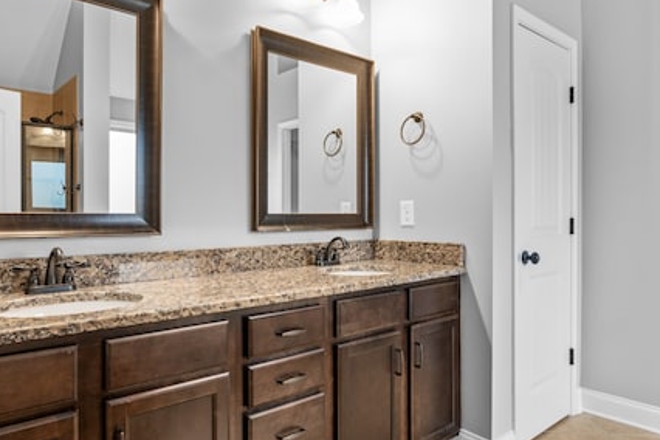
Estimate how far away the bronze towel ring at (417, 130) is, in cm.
251.4
